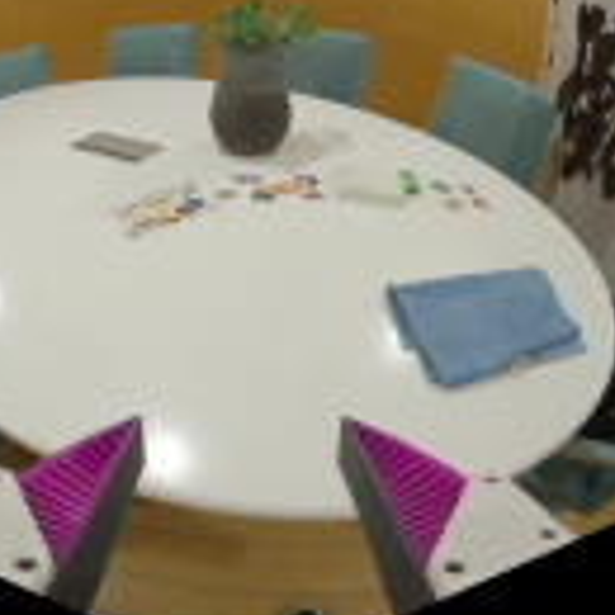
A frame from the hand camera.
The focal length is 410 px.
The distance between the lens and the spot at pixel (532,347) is 57 centimetres.
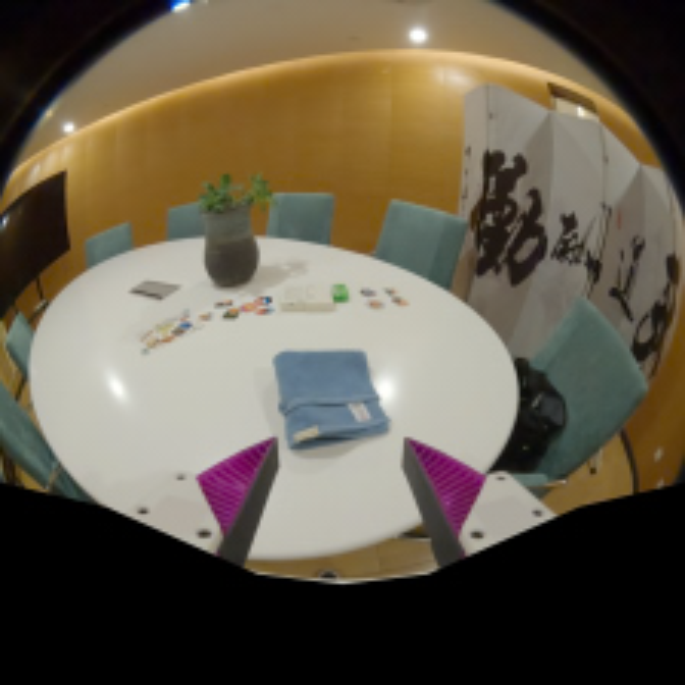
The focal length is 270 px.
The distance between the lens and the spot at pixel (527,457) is 59 centimetres.
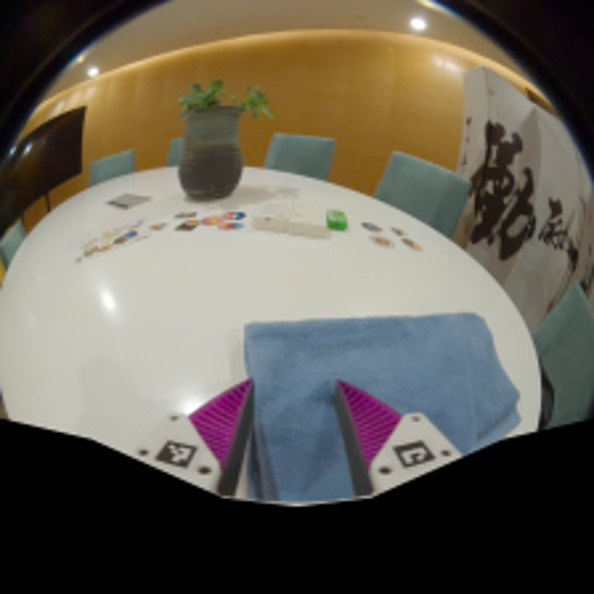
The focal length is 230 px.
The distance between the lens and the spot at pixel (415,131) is 165 centimetres.
